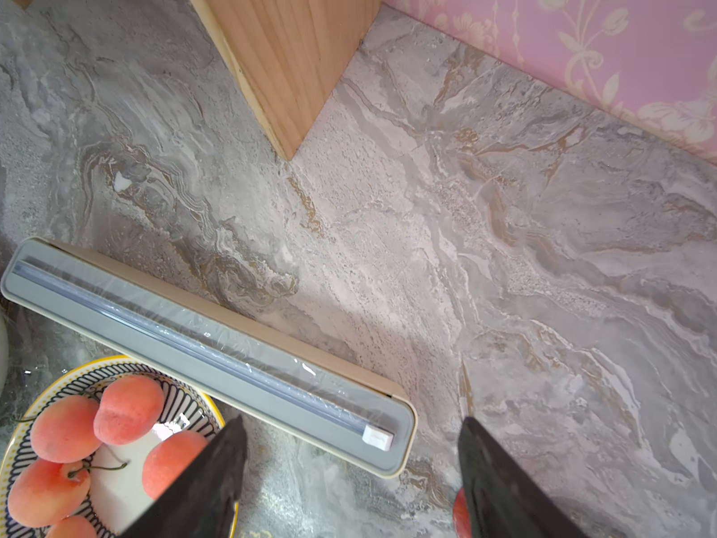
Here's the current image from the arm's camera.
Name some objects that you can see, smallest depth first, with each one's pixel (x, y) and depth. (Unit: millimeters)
plastic wrap dispenser: [357, 415]; 220 mm
wooden block: [286, 58]; 232 mm
peach: [166, 461]; 240 mm
peach: [46, 492]; 241 mm
peach: [63, 432]; 242 mm
peach: [130, 406]; 246 mm

